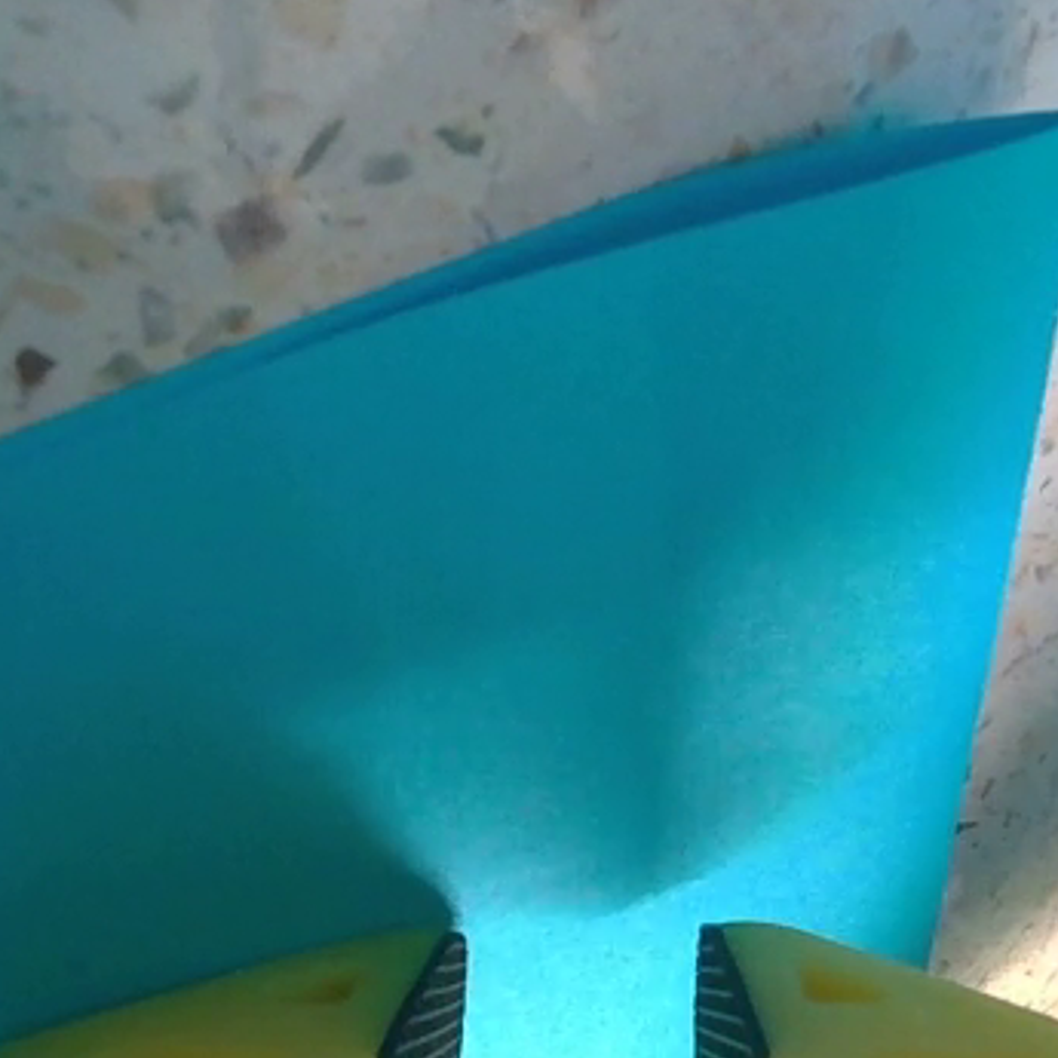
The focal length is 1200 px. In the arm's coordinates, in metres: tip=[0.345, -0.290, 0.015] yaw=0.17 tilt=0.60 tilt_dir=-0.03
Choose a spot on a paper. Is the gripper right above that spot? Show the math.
Paper: at (495, 660)
Where the gripper would land: (554, 952)
Error right in the image ≈ -0.004 m
Error up in the image ≈ 0.031 m
Image right, in the arm's axes = (cos(yaw), sin(yaw)) = (cos(0.17), sin(0.17)) = (0.986, 0.169)
Image up, in the arm's axes = (-sin(yaw), cos(yaw)) = (-0.169, 0.986)
Move = error right * image right + error up * image up = -0.004 * (0.986, 0.169) + 0.031 * (-0.169, 0.986) = (-0.009, 0.030) m
Target = tip + move = (0.345, -0.290) + (-0.009, 0.030) = (0.336, -0.260) m
Length of the move = sqrt((-0.009)^2 + 0.030^2) = 0.031 m
Lined up (within 0.02 m)? 0.031 >= 0.02, so no
